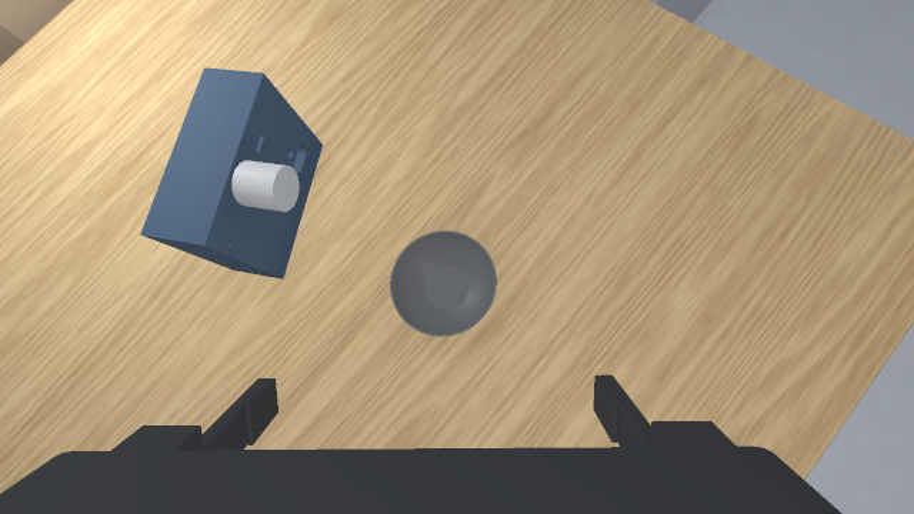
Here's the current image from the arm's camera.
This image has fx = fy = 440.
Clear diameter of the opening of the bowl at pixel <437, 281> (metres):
0.114 meters
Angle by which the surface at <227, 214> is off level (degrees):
90 deg
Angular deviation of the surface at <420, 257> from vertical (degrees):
51 deg
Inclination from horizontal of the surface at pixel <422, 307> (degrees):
33 deg
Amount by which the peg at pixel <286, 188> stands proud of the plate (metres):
0.044 meters
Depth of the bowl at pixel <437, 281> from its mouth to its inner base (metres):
0.028 meters
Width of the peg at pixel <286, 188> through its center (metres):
0.046 meters
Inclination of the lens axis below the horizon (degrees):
73 deg
